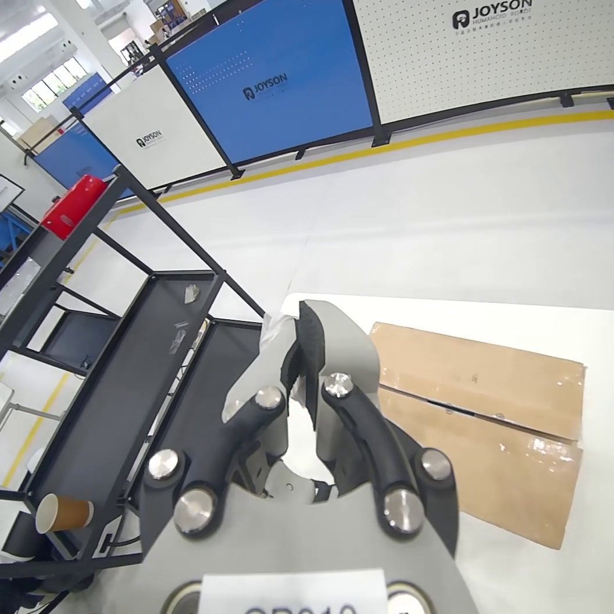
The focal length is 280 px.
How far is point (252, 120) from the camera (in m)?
2.350
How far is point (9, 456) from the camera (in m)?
2.002
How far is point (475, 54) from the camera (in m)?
1.555
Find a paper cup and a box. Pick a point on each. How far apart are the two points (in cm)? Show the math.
Paper cup: pixel (56, 512), depth ≈ 56.7 cm
Box: pixel (500, 410), depth ≈ 37.1 cm
Gap across the image ≈ 85.6 cm
Depth gap = 56.7 - 37.1 = 19.6 cm
Total distance = √(gap across the image² + depth gap²) = √(85.6² + 19.6²) = 87.8 cm
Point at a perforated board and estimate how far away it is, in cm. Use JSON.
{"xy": [146, 124], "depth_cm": 261.2}
